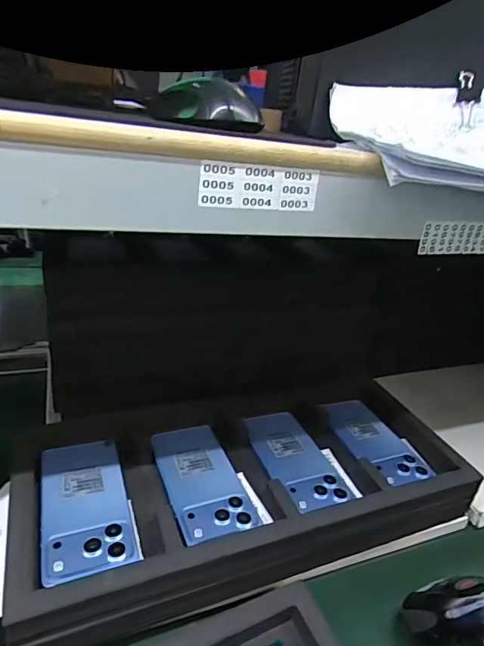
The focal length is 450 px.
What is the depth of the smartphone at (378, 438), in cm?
54.8
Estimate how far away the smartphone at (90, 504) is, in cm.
42.4
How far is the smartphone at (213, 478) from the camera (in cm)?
46.0
